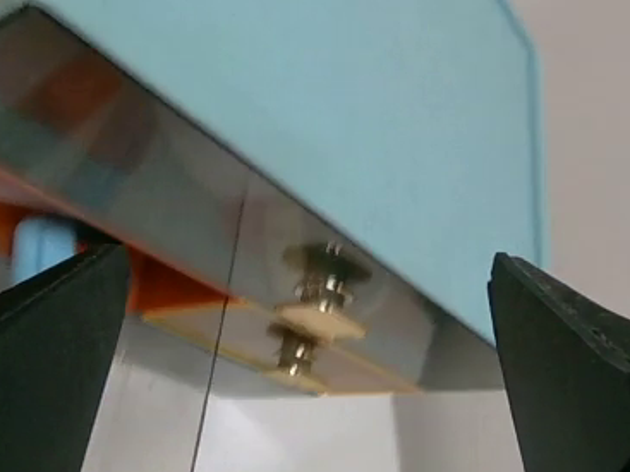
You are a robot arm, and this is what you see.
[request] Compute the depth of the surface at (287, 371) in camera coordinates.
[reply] 0.365 m
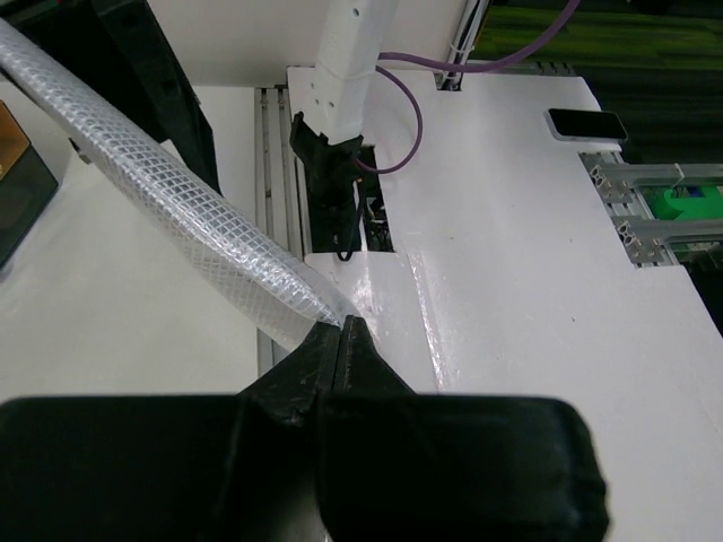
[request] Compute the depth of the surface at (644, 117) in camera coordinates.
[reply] 2.134 m
